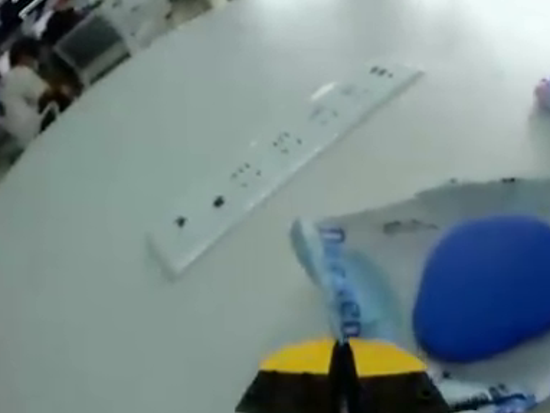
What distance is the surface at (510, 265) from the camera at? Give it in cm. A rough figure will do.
Approx. 11 cm
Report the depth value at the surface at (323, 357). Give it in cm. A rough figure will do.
Approx. 9 cm
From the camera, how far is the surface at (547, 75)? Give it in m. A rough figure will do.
Approx. 0.21 m
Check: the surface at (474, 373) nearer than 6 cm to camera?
Nope
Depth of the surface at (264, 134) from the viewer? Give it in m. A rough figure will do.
Approx. 0.26 m
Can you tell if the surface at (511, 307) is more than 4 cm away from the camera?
Yep
